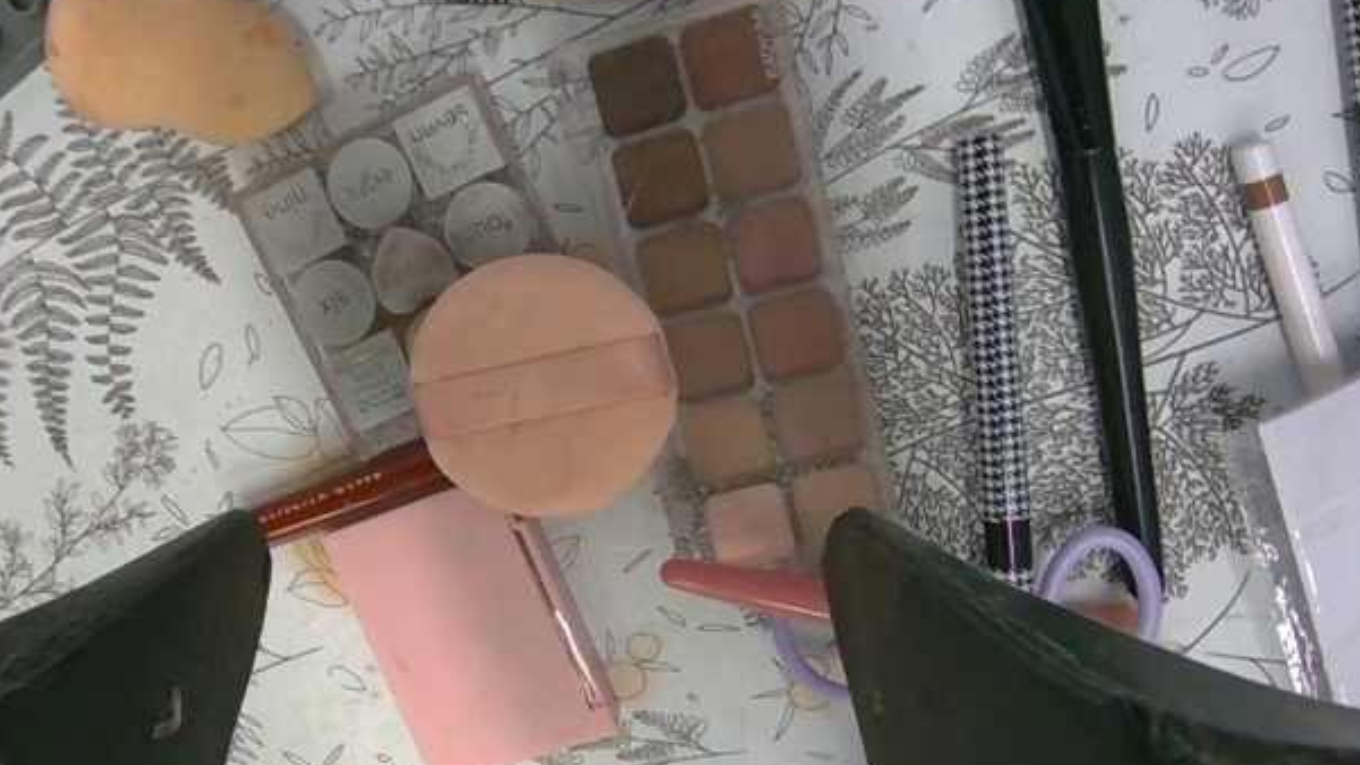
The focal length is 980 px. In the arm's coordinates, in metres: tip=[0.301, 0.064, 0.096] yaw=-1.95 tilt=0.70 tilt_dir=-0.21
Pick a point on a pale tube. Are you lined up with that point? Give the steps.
Pale tube: pixel (1257, 168)
Spot straight below the gripper: (592, 436)
Offset right in the picture ≈ 0.138 m
Offset up in the picture ≈ 0.056 m
Picture right, in the arm's axes = (cos(yaw), sin(yaw)) = (cos(-1.95), sin(-1.95)) = (-0.370, -0.929)
Picture up, in the arm's axes = (-sin(yaw), cos(yaw)) = (0.929, -0.370)
Move = offset right × picture right + offset up × picture up = 0.138 × (-0.370, -0.929) + 0.056 × (0.929, -0.370) = (0.001, -0.149) m
Goal = tip + move = (0.301, 0.064) + (0.001, -0.149) = (0.302, -0.085) m
Distance to move = √(0.001² + (-0.149)²) = 0.149 m
Lined up (within 0.02 m)? 0.149 ≥ 0.02, so no
